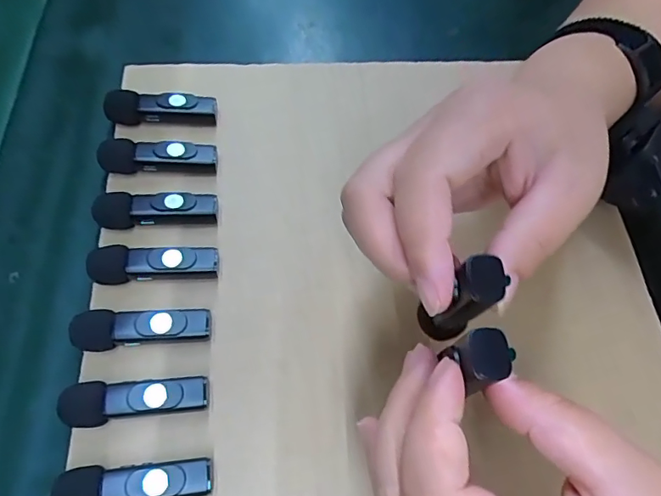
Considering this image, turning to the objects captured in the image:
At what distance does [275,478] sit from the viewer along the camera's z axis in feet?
0.740

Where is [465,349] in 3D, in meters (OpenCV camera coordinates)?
(0.044, 0.033, 0.161)

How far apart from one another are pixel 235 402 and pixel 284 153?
0.145 meters

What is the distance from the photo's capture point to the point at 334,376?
245 mm

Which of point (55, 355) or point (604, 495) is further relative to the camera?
point (55, 355)

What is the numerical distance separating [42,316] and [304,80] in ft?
0.678

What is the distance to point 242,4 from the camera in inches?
14.21

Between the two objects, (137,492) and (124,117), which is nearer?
(137,492)

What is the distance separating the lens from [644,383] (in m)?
0.251

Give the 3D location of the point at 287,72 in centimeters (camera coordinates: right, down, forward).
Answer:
(-2.9, -11.6, 32.8)

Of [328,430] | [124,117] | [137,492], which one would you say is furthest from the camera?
[124,117]

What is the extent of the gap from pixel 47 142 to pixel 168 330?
0.523 feet

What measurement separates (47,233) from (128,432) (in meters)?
0.120

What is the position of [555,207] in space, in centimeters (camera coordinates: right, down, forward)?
(8.0, -1.4, 17.7)

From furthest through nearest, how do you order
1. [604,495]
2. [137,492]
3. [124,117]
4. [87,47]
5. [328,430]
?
1. [87,47]
2. [124,117]
3. [328,430]
4. [137,492]
5. [604,495]

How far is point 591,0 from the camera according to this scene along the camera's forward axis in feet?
1.032

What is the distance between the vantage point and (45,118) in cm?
31.5

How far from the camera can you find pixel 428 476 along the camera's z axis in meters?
0.127

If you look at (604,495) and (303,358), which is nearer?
(604,495)

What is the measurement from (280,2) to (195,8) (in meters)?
0.061

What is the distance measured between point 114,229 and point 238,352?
0.315ft

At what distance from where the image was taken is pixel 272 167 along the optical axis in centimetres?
29.6

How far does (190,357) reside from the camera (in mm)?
247
